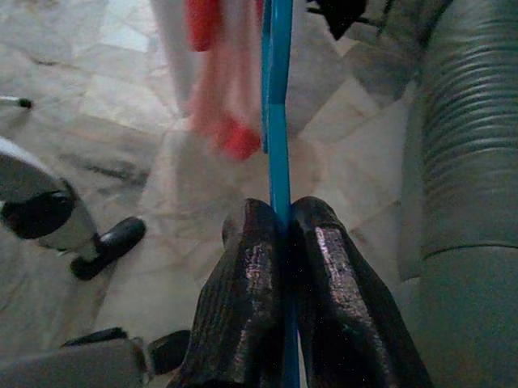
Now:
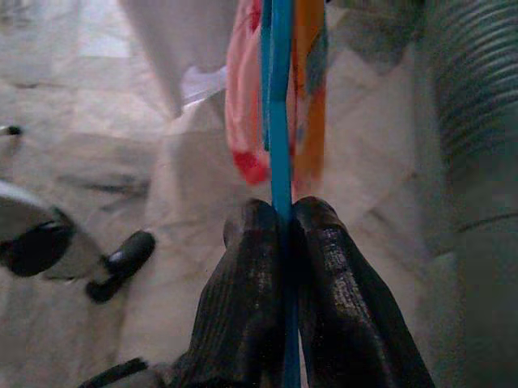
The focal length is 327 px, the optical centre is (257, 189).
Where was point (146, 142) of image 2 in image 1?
[152, 134]
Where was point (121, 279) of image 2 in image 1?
[106, 260]
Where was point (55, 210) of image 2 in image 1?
[63, 182]
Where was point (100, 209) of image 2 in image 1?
[97, 191]
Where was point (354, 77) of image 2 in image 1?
[355, 104]
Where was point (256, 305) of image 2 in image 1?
on the gripper
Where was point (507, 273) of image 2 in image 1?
[462, 295]
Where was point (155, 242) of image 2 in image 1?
[146, 229]
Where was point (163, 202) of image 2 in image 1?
[159, 193]
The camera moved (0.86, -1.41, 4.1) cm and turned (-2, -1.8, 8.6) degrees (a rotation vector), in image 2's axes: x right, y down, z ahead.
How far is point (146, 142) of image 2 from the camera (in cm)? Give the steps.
Same point in image 1: (152, 134)
Lens distortion: small
Without the rotation = (152, 134) rotated by (2, 1.8, -8.6) degrees = (155, 138)
Disparity in x = 155 - 146 = 9 px, too small to triangulate
Depth by eye ≈ 86.4 cm
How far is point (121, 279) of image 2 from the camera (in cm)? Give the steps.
Same point in image 1: (106, 260)
Lens distortion: small
Without the rotation = (106, 260) rotated by (2, 1.8, -8.6) degrees = (131, 268)
Disparity in y = 268 - 279 = -11 px
Pixels from centre = 268 - 189 = 79 px
Depth = (focal length · move down - pixels from centre · move ahead) / disparity = (327 · (-1.41) - 79 · 4.1) / (-11) = (-461.07 - 323.9) / (-11) = -784.97 / (-11) = 71.4 cm
